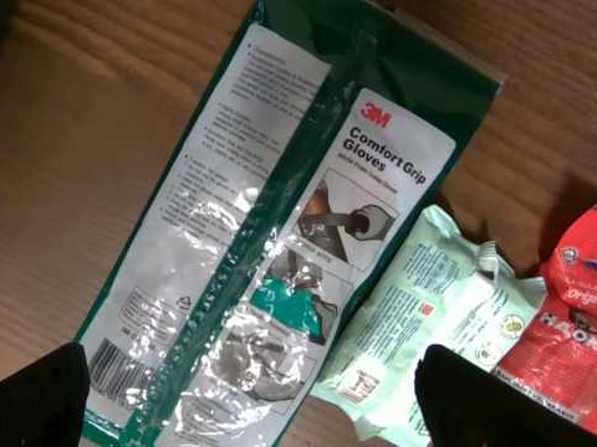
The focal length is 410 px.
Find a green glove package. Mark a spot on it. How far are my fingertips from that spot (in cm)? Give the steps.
Where the fingertips would meet: pixel (245, 366), depth: about 9.5 cm
Green glove package: pixel (343, 104), depth: about 21.1 cm
Ahead = object depth - fingertip depth = 21.1 - 9.5 = 11.6 cm
Right of the fingertips: about 5.0 cm
Down from the fingertips: about -9.6 cm
Total distance = sqrt(ahead^2 + right^2 + down^2) = sqrt(11.6^2 + 5.0^2 + (-9.6)^2) = 15.9 cm
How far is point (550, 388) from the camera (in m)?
0.208
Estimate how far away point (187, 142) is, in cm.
22.4
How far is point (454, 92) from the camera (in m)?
0.217
